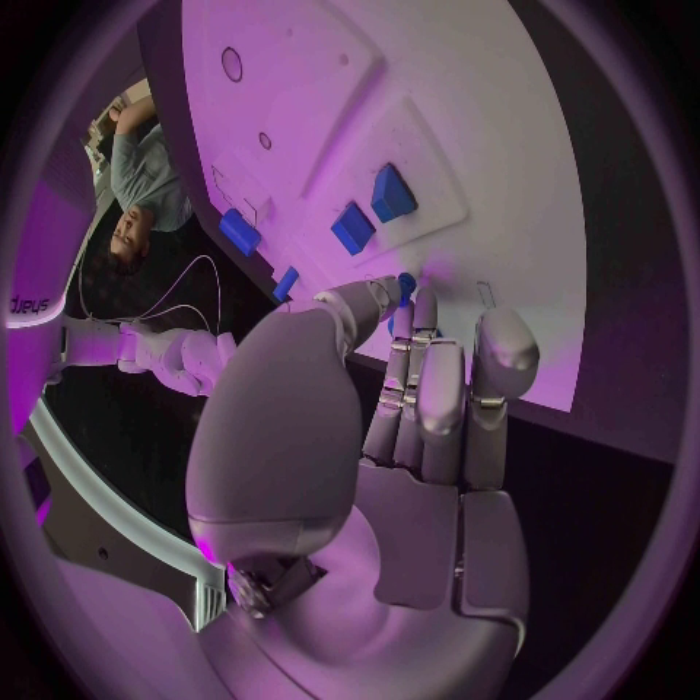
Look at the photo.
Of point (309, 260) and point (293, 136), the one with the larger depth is point (309, 260).
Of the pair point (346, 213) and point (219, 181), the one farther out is point (219, 181).
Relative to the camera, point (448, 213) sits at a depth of 8.0 centimetres.
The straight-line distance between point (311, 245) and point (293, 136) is 11.3 centimetres.
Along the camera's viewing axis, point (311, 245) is 20.4 centimetres out.
